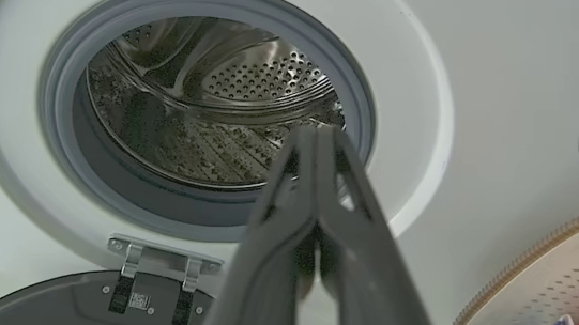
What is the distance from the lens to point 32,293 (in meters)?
0.617

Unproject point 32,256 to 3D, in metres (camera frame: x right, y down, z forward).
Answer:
(-0.312, 0.112, 0.665)

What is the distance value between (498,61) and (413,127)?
0.111 metres

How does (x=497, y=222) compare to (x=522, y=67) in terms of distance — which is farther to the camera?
(x=497, y=222)

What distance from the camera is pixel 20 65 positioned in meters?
0.500

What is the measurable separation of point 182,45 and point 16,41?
0.426 m

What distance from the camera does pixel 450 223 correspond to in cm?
62.3

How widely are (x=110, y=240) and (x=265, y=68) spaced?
1.238 ft

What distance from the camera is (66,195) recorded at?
0.627 m

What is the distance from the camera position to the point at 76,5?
1.502 feet

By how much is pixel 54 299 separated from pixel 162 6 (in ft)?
1.198

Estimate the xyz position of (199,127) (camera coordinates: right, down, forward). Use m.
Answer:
(-0.153, -0.060, 0.903)

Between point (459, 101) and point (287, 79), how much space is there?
1.419 ft

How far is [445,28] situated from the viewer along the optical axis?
1.474ft

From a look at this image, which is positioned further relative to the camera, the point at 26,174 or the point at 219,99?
the point at 219,99

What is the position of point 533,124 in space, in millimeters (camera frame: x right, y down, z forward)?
(245, -38, 524)

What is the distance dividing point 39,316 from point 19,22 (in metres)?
0.327

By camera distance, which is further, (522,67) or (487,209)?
(487,209)

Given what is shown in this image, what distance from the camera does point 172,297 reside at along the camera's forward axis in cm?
66.5

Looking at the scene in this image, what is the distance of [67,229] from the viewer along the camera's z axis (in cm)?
66.1

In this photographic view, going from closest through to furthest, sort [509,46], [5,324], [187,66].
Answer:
[509,46]
[5,324]
[187,66]

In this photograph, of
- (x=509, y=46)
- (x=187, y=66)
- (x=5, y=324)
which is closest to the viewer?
(x=509, y=46)

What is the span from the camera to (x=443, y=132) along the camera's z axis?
21.21 inches
